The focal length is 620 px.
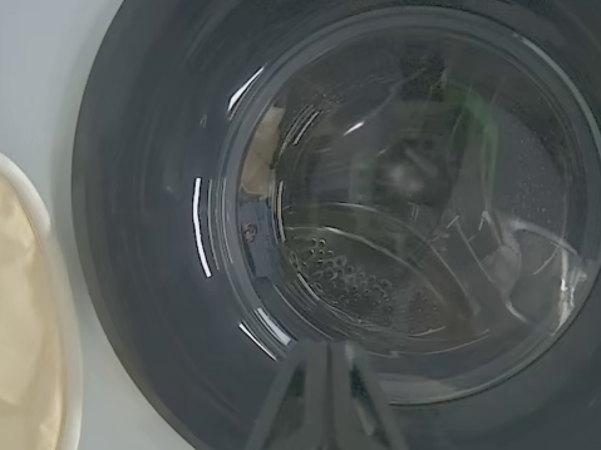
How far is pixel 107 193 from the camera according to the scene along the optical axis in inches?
18.15

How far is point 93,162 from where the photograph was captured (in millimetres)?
453

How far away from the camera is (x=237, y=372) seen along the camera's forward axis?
48.2cm

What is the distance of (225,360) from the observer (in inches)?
19.00

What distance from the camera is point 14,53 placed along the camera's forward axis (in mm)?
465
